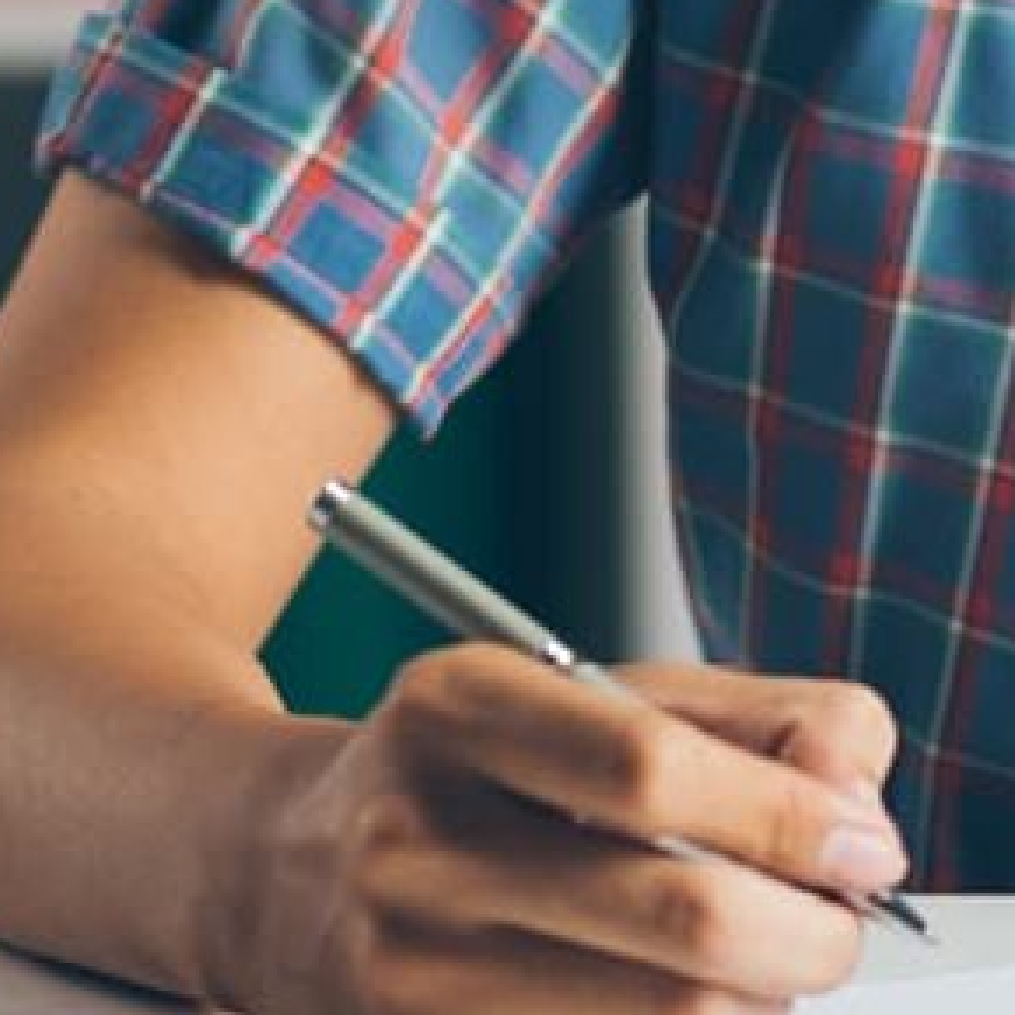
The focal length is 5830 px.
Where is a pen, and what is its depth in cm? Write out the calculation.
Location: (512, 628)
Opposite edges: (323, 495), (932, 936)
Apparent size = √((932 - 323)² + (936 - 495)²) = 752 px
Real size ≈ 13.7 cm
Distance = focal length × real size / apparent size = 5830 × 13.7 / 752 = 106.2 cm
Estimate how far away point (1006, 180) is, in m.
1.429
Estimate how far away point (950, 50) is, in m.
1.428
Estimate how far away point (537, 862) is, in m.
1.026
